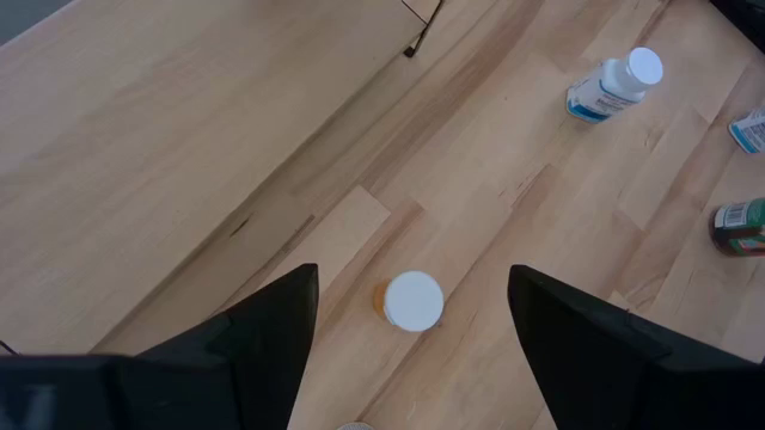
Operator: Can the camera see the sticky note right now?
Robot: No
Operator: Locate a small orange white-capped bottle and estimate the distance from the camera (inches).
Robot: [415, 302], 11.4 inches
